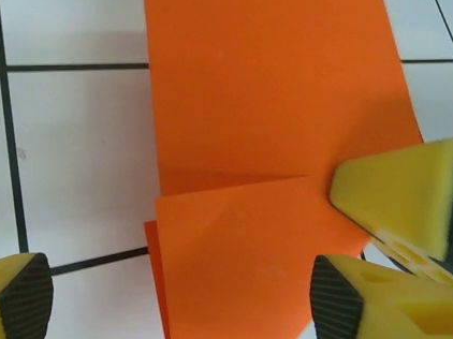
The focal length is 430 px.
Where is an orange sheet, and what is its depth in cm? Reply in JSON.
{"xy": [278, 82], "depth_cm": 16.0}
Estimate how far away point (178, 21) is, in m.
0.18
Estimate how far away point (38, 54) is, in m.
0.22
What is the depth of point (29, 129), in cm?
20.6
